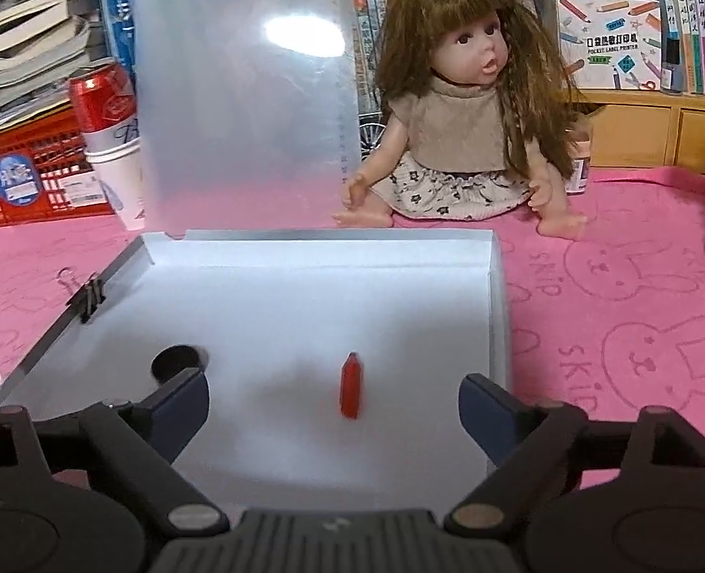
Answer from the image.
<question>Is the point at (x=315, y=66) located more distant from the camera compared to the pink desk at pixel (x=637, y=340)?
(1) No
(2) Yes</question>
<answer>(2)</answer>
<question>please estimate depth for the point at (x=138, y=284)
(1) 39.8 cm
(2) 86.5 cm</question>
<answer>(1)</answer>
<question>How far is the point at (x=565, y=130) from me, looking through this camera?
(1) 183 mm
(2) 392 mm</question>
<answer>(2)</answer>
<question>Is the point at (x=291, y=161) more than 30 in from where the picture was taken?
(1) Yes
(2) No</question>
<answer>(2)</answer>
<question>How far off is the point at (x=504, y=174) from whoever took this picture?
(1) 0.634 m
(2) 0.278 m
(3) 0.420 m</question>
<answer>(3)</answer>
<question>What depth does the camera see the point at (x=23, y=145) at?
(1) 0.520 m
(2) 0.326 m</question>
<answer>(1)</answer>
